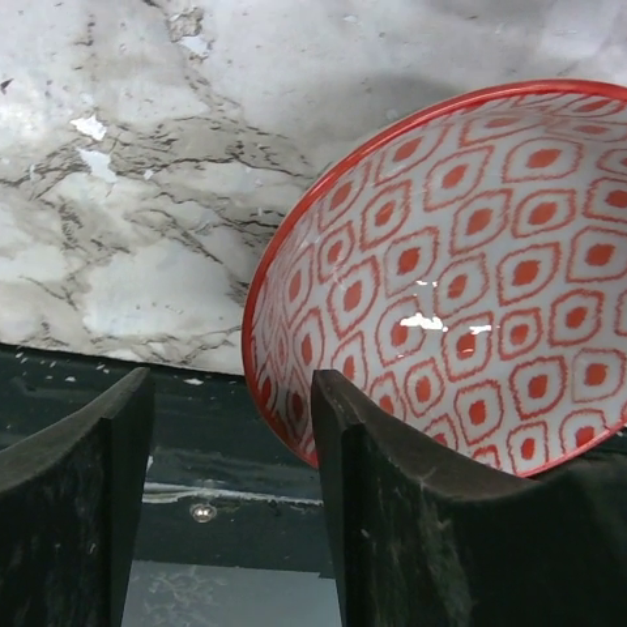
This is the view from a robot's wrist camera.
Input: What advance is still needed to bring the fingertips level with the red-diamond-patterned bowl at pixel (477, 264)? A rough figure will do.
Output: 4 centimeters
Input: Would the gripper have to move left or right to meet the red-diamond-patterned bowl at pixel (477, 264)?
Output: right
